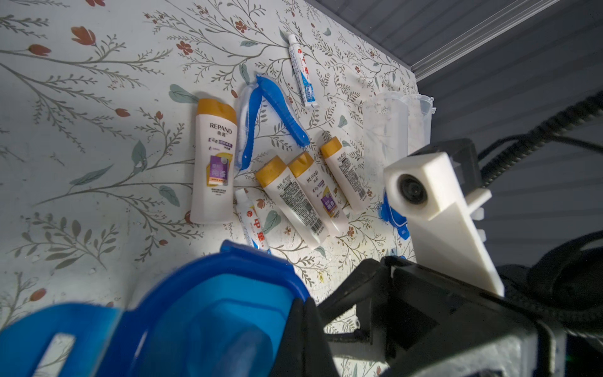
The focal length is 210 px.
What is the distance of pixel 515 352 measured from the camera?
3.23 inches

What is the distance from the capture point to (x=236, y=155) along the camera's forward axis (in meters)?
0.24

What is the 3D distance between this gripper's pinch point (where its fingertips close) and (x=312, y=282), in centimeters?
19.8

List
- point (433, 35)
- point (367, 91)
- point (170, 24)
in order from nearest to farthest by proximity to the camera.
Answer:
point (170, 24) → point (367, 91) → point (433, 35)

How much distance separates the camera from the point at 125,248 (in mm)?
173

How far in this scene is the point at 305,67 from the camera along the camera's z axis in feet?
1.04

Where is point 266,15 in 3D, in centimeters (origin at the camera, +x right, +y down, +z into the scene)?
(-5.0, -23.8, 31.0)

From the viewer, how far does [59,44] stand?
169 mm

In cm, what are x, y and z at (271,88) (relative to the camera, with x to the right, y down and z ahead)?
(-3.8, -12.1, 27.3)

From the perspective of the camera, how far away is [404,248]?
0.44 meters

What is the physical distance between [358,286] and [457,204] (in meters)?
0.07

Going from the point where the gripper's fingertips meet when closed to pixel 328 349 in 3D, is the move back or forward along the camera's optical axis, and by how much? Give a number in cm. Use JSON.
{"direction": "back", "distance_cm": 2.9}

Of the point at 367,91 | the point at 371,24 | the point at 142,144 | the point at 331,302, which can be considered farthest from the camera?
the point at 371,24

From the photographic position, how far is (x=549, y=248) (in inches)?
18.80

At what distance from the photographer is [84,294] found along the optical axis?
15.5 cm

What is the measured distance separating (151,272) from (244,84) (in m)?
0.22

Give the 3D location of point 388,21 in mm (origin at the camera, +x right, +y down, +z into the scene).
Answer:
(210, -372, 501)

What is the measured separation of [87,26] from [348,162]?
0.31 m

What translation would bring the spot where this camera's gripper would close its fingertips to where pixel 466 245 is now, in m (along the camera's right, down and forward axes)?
(0.087, -0.022, 0.016)

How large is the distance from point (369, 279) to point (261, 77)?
0.25 meters

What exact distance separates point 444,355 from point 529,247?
0.65 m

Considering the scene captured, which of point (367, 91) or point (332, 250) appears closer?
point (332, 250)

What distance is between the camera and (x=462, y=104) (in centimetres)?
60.2

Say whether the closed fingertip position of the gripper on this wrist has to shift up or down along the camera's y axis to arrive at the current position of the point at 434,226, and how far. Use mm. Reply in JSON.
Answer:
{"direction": "up", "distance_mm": 30}

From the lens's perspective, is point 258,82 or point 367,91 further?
point 367,91

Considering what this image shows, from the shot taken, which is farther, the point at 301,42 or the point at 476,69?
the point at 476,69

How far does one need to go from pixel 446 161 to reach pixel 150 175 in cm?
22.5
